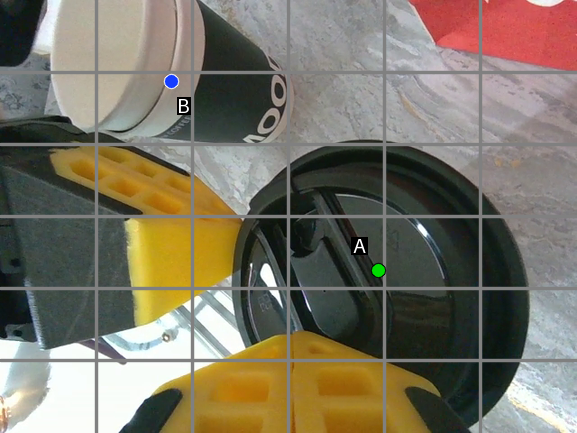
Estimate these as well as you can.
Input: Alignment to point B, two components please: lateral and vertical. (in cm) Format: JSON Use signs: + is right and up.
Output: {"right_cm": -5, "up_cm": 6}
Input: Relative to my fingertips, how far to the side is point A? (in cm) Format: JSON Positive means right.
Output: {"right_cm": 2}
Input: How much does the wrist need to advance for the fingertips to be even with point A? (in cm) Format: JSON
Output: {"answer_cm": 1}
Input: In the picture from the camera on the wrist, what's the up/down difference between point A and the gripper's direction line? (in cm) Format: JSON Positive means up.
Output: {"up_cm": 2}
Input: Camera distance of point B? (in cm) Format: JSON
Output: {"answer_cm": 16}
